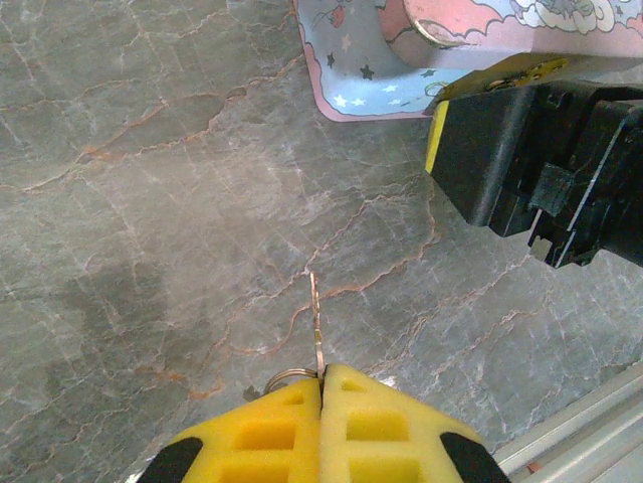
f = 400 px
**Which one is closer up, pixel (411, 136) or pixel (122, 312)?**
Pixel (122, 312) is the nearer one.

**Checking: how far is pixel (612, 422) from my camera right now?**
About 0.271 metres.

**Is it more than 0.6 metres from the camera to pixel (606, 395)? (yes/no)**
No.

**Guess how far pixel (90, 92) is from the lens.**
I'd estimate 0.154 metres.

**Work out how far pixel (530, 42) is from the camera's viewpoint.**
I'd say 0.152 metres.

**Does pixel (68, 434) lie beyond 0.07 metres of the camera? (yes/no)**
Yes.

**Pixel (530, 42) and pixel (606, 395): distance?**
My estimate is 0.247 metres.

